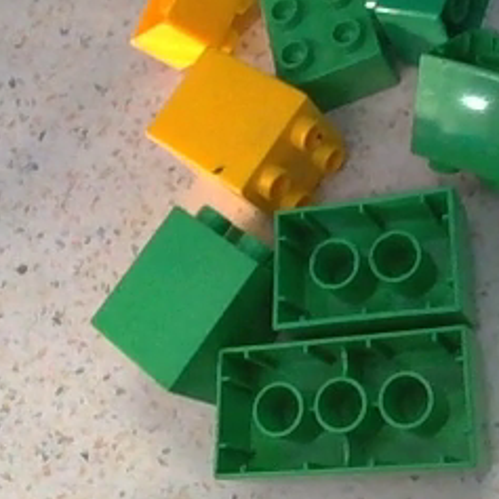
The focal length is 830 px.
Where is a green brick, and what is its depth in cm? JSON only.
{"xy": [365, 403], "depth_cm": 19.2}
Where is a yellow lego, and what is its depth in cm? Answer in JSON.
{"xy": [253, 133], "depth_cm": 21.9}
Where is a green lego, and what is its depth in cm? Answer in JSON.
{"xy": [327, 45], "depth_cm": 23.7}
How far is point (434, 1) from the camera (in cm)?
21.7
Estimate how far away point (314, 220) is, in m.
0.218
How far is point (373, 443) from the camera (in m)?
0.200
